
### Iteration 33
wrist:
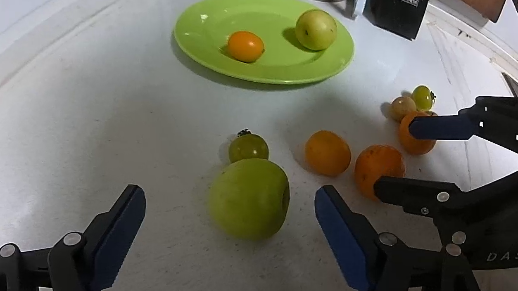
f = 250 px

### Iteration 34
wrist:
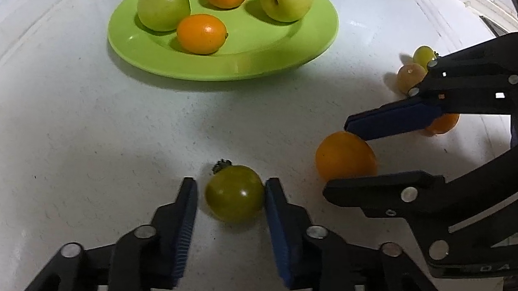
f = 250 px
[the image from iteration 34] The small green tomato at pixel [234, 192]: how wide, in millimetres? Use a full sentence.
To fit around the small green tomato at pixel [234, 192], the fingers should spread 28 mm.

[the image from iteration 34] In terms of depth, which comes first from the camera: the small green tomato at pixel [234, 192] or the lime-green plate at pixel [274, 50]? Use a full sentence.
Between the lime-green plate at pixel [274, 50] and the small green tomato at pixel [234, 192], the nearer to the camera turns out to be the small green tomato.

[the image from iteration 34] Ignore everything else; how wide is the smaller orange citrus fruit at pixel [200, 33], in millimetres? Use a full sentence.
Side to side, the width of the smaller orange citrus fruit at pixel [200, 33] is about 39 mm.

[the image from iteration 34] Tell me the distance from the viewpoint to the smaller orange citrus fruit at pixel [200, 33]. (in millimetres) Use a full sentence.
The camera is separated from the smaller orange citrus fruit at pixel [200, 33] by 179 mm.

